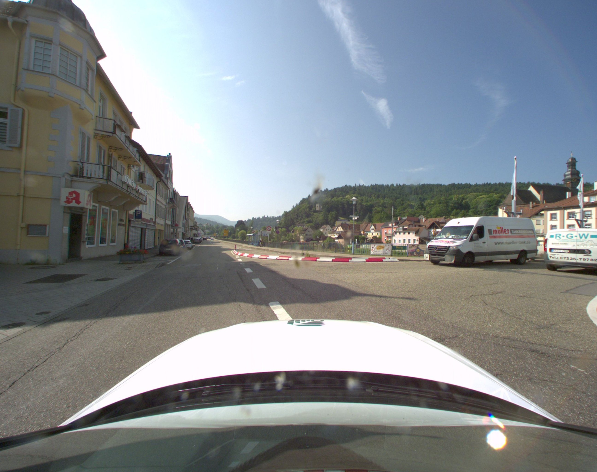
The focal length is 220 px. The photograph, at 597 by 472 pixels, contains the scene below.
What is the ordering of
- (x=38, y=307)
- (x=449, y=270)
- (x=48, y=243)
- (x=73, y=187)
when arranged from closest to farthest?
(x=38, y=307)
(x=449, y=270)
(x=48, y=243)
(x=73, y=187)

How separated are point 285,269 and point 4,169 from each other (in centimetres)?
1286

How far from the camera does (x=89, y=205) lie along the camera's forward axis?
35.7 ft

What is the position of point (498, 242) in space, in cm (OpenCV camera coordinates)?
(1009, 41, 1153)

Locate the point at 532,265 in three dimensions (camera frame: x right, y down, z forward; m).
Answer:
(11.72, 1.56, 11.40)

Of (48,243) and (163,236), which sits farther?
(163,236)

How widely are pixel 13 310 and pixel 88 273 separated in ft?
15.9

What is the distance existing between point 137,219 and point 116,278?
39.6 ft

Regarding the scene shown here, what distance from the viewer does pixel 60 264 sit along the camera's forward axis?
10.2 m

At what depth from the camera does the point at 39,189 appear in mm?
9998

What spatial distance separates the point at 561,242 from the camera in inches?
365

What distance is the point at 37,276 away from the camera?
779 centimetres

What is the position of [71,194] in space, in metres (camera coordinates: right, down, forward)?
(-10.51, -1.80, 10.15)

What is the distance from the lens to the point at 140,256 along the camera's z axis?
38.0 feet

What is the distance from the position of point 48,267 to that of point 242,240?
56786 millimetres

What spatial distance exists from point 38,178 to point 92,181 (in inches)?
70.4

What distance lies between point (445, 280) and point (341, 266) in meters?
4.80

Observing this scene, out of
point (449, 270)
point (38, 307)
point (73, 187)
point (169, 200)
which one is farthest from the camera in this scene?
point (169, 200)

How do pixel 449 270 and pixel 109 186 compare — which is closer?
pixel 449 270

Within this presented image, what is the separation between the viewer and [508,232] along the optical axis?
11988 millimetres

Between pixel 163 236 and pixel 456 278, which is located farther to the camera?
pixel 163 236

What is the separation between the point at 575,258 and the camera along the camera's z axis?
8.88 metres

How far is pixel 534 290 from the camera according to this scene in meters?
6.00
